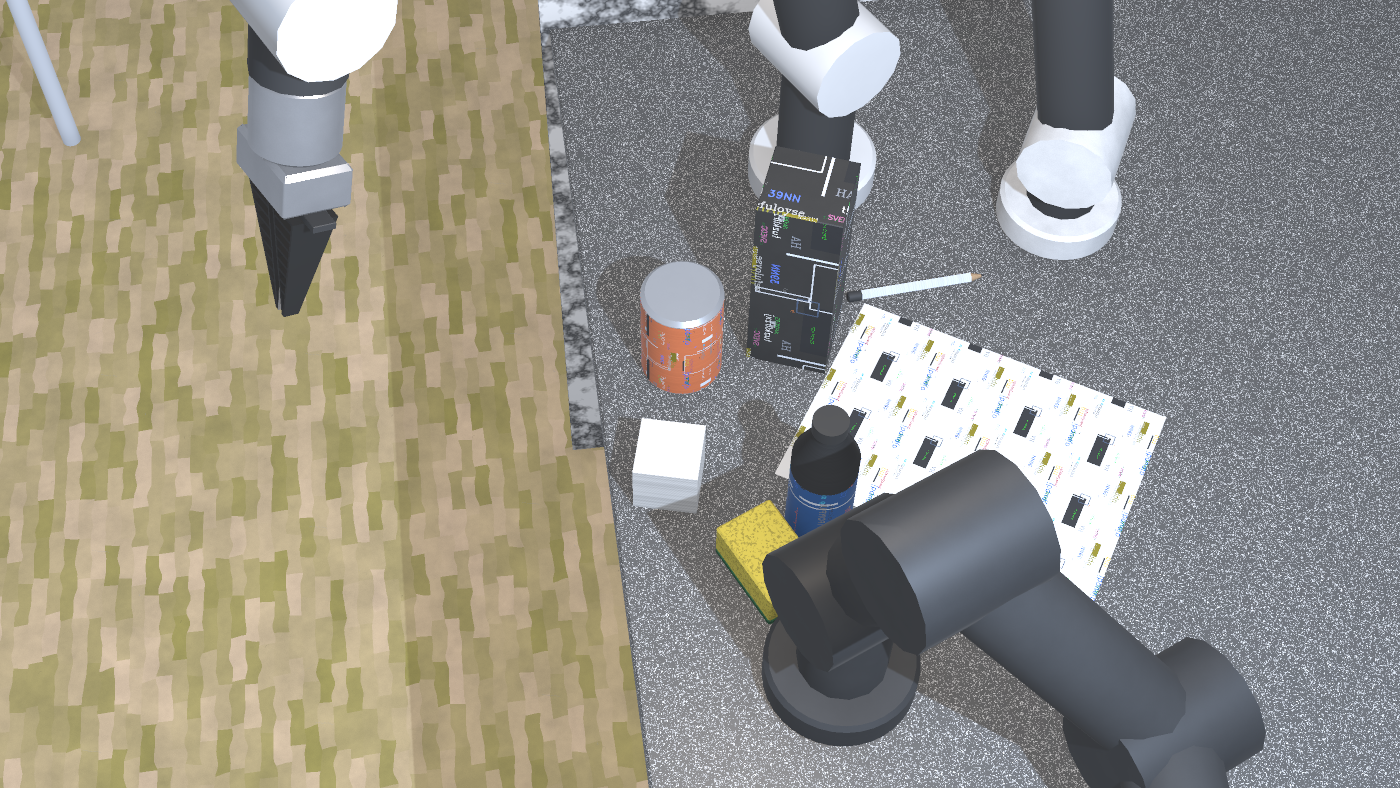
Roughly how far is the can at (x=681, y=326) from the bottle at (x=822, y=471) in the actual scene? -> Close to 0.6 feet.
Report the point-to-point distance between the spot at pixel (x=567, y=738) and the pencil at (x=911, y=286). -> 3.0 feet or so.
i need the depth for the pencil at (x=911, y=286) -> About 5.7 feet from the camera.
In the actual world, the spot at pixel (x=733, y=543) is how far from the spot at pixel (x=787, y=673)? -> roughly 0.4 feet
